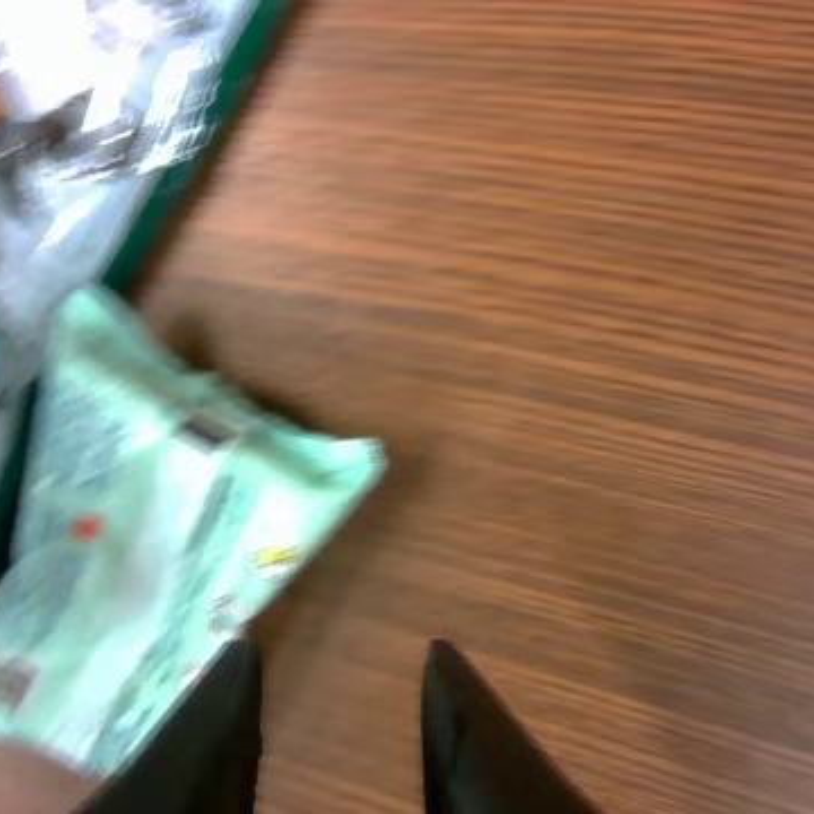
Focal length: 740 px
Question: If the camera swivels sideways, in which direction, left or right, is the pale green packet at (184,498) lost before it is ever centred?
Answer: right

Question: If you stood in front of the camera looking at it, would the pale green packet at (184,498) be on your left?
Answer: no

